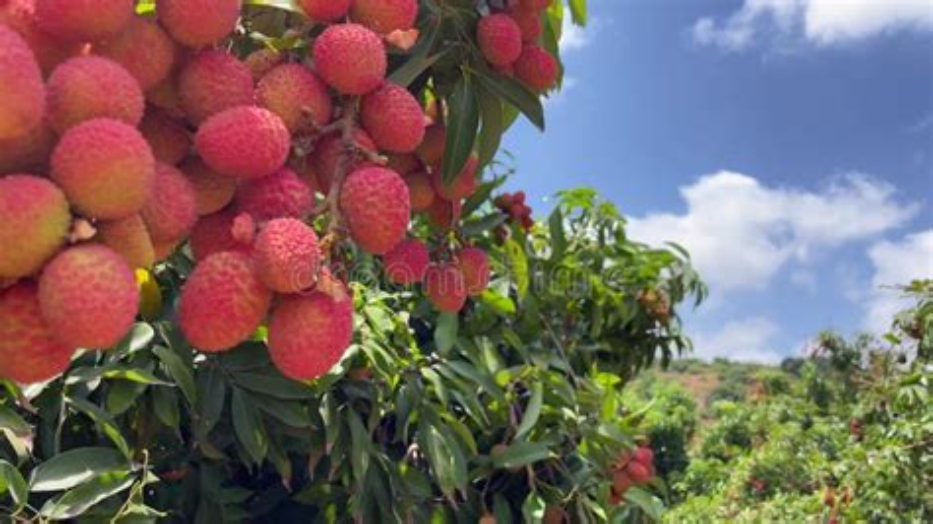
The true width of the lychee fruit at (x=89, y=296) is 3 centimetres.
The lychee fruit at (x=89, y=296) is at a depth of 43 centimetres.
